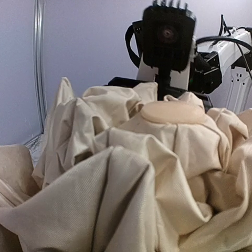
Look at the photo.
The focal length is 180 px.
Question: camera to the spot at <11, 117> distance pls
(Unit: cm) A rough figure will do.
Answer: 63

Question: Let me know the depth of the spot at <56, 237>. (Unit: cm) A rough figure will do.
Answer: 7

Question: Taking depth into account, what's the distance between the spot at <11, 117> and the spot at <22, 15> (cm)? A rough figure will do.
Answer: 44

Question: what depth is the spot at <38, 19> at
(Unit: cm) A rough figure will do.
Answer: 66

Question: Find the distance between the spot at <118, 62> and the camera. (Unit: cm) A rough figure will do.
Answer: 67

